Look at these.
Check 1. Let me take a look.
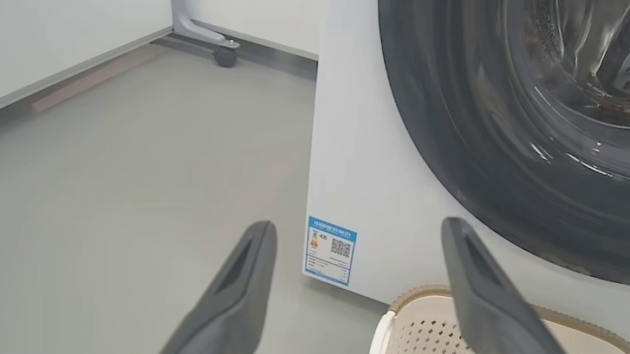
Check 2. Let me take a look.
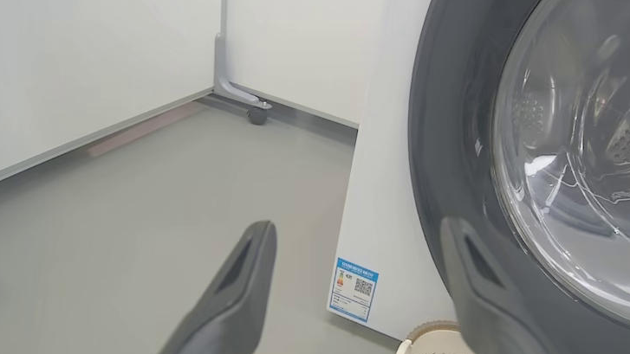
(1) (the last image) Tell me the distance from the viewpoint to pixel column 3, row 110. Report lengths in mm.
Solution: 738
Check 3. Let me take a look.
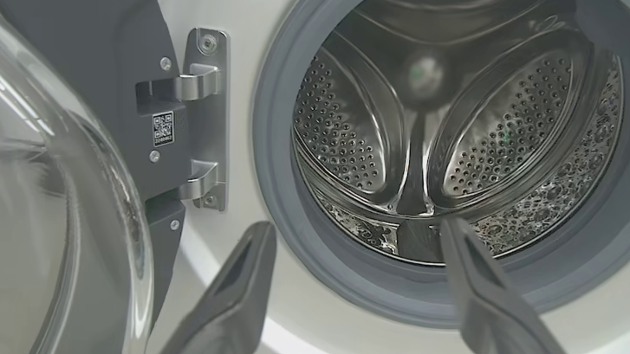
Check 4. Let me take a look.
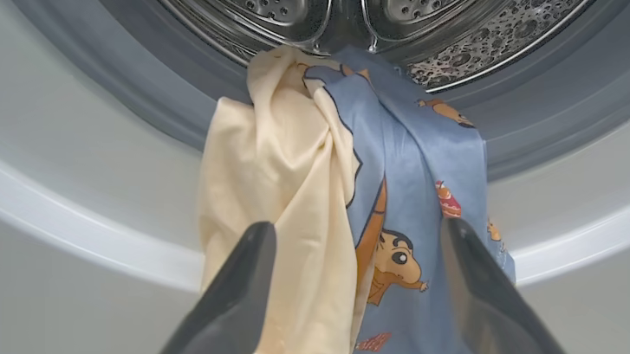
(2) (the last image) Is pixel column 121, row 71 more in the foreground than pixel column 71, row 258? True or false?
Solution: true
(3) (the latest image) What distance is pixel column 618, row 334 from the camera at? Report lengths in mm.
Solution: 282
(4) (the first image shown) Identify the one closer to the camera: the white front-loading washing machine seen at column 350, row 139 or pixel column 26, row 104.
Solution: white front-loading washing machine seen at column 350, row 139
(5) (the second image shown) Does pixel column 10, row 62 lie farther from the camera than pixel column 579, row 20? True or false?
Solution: true
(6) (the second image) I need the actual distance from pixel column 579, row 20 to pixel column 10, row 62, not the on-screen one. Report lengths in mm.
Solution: 815
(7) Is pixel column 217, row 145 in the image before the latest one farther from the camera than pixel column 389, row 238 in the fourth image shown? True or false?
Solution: true
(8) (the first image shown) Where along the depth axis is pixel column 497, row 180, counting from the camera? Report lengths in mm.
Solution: 349
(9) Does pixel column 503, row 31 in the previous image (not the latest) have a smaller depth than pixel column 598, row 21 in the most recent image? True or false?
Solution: false
